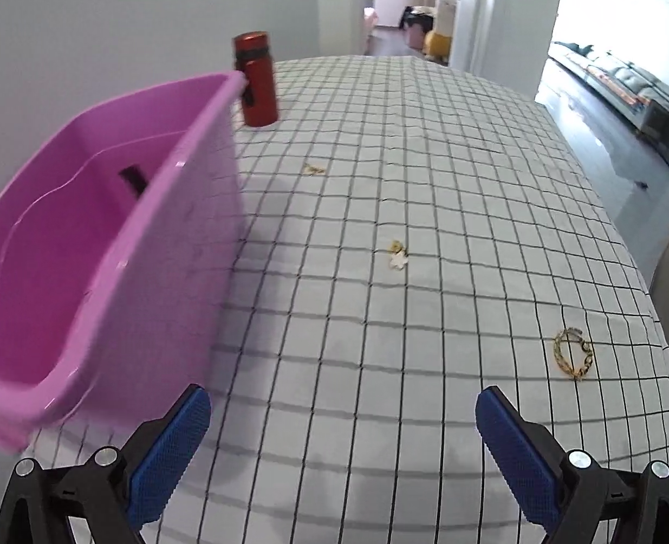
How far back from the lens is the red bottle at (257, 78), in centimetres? about 50.6 cm
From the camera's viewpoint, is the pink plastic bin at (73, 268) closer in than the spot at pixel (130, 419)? no
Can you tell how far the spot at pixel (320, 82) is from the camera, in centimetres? about 73.1 cm
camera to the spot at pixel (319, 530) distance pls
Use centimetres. about 20.2 cm
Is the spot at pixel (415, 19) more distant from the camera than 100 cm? yes
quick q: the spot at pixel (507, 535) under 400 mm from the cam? yes
